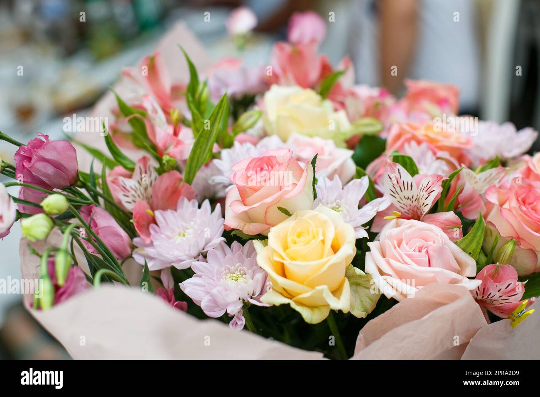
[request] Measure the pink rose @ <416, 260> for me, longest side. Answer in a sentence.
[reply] Along its longest axis, the pink rose @ <416, 260> measures 6.5 cm.
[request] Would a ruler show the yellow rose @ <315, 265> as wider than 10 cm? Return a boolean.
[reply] false
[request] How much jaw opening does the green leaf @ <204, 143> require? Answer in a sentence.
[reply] A grasp on the green leaf @ <204, 143> requires a jaw opening of about 1.3 cm.
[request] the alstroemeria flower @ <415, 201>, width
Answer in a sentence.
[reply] The estimated width of the alstroemeria flower @ <415, 201> is 5.7 cm.
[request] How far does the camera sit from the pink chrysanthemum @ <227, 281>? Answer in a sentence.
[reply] The camera depth at the pink chrysanthemum @ <227, 281> is 36.9 cm.
